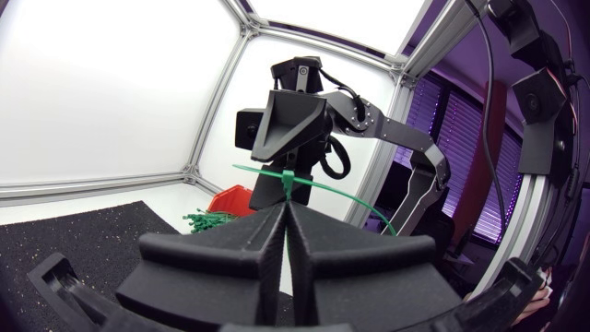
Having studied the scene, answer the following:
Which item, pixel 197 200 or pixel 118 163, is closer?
pixel 118 163

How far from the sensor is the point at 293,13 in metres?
0.667

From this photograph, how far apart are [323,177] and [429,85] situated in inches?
94.31

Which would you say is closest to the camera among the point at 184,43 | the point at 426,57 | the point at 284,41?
the point at 426,57

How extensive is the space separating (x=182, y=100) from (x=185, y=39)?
236mm

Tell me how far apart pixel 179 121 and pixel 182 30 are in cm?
35.1

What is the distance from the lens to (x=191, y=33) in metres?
0.599

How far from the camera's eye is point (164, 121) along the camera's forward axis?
66.8 cm

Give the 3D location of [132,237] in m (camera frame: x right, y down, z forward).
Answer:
(-0.353, 0.200, 0.354)

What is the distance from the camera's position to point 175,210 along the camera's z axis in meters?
0.593

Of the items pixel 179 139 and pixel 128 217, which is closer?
pixel 128 217

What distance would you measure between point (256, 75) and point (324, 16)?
1.270 ft

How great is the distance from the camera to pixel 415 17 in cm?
41.4

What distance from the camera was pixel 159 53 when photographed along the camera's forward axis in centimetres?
51.4

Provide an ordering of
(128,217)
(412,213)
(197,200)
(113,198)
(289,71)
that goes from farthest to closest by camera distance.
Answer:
(197,200) > (113,198) > (128,217) > (412,213) > (289,71)

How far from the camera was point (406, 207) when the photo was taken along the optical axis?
0.334 metres

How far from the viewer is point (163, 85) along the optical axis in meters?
0.595

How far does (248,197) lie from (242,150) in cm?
22.7

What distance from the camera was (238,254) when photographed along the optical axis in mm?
38

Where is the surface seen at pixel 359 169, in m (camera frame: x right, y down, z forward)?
(0.281, 0.072, 0.762)

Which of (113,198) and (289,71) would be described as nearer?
(289,71)

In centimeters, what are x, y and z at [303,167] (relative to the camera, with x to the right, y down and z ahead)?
(1.7, 1.7, 20.4)

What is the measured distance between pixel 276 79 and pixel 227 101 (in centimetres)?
67.1
